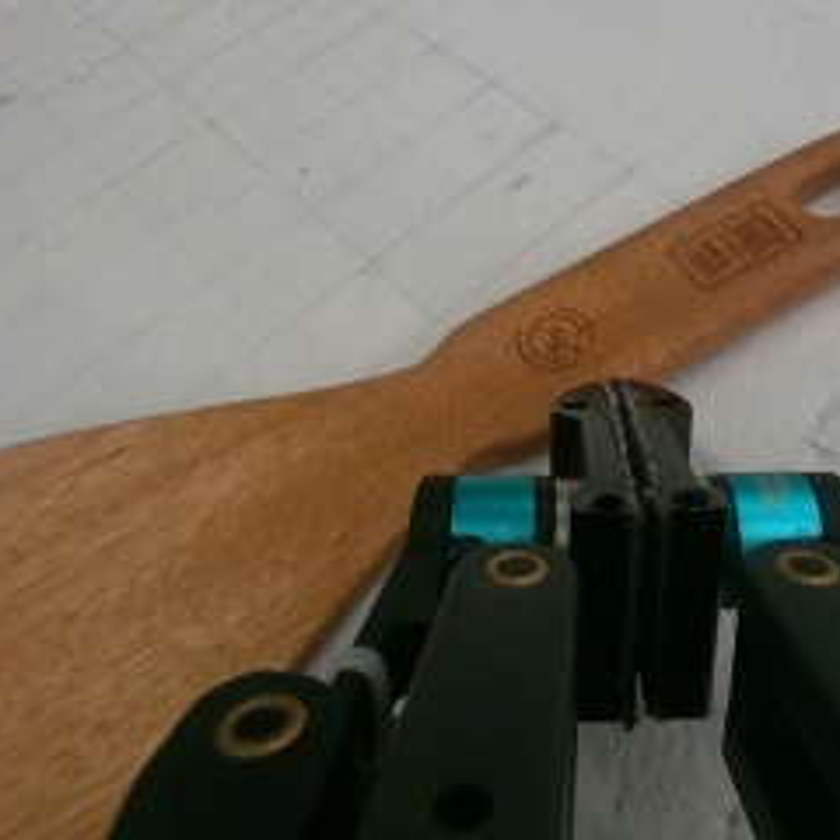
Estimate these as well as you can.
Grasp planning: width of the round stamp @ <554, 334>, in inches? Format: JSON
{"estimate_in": 0.4}
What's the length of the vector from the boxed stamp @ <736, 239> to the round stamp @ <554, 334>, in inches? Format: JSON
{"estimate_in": 1.3}
